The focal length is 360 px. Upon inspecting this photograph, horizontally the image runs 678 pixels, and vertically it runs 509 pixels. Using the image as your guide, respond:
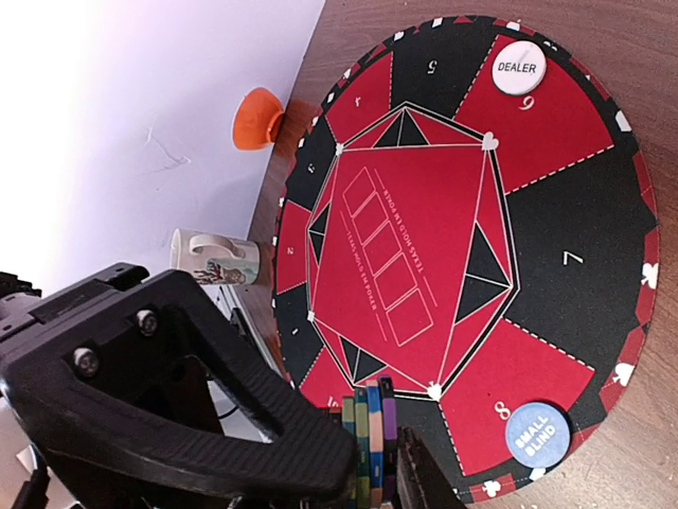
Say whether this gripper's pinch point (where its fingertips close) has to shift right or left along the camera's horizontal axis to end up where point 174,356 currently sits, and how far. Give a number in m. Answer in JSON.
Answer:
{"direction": "left", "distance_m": 0.049}

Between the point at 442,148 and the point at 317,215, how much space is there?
0.653 feet

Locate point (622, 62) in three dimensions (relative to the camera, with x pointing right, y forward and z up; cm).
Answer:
(18.5, 16.6, 12.6)

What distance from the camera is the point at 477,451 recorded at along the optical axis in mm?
232

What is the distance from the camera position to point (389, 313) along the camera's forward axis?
1.074 feet

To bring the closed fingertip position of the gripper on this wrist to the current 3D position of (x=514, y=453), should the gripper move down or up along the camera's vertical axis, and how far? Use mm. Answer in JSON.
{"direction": "down", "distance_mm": 86}

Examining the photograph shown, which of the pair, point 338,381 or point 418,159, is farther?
point 338,381

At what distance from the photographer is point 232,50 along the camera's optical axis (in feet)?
1.696

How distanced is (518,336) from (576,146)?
0.440 ft

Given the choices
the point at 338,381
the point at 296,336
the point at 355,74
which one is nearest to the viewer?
the point at 338,381

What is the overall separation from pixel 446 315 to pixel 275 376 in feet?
0.717

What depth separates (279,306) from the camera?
1.667 ft

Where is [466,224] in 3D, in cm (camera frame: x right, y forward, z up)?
(9.5, 26.8, 2.1)

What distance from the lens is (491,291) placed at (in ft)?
0.802

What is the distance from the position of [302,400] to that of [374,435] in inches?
0.87

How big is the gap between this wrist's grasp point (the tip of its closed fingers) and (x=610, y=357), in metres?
0.175

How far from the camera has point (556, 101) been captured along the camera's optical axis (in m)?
0.208

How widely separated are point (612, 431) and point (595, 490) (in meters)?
0.043

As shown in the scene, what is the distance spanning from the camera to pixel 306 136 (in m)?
0.495

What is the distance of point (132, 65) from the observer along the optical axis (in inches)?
18.01

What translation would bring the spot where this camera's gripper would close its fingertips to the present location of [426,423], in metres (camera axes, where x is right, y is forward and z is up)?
(0.068, 0.184, -0.091)

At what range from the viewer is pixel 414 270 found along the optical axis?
0.307 meters

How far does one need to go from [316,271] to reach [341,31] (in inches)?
13.58

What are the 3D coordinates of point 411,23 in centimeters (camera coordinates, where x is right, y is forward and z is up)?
(7.4, 33.6, 24.9)

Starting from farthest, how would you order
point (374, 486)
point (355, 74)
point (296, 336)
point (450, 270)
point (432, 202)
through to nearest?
point (296, 336), point (355, 74), point (432, 202), point (450, 270), point (374, 486)

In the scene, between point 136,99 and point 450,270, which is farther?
point 136,99

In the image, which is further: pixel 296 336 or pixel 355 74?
pixel 296 336
